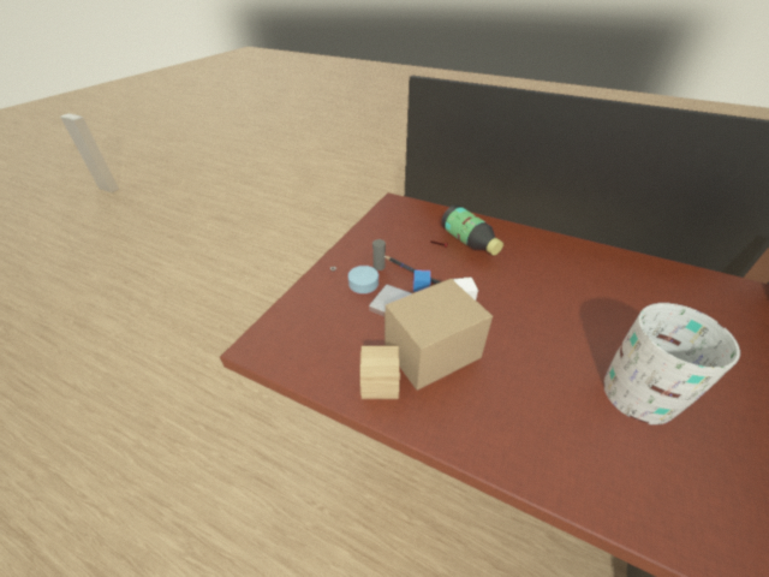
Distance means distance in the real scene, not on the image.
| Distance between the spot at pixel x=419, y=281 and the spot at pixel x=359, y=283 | 10.9 cm |
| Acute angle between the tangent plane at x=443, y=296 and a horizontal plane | 0 deg |
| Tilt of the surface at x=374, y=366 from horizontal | 0 deg |
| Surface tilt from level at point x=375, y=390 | 90 deg |
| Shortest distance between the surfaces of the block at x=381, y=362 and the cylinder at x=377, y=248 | 23.4 cm |
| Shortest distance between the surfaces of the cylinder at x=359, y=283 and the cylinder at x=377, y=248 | 2.0 cm |
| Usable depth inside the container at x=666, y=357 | 12.8 cm |
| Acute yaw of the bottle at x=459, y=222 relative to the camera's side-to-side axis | 57 deg |
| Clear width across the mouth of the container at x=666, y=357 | 10.0 cm |
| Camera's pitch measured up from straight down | 48 deg |
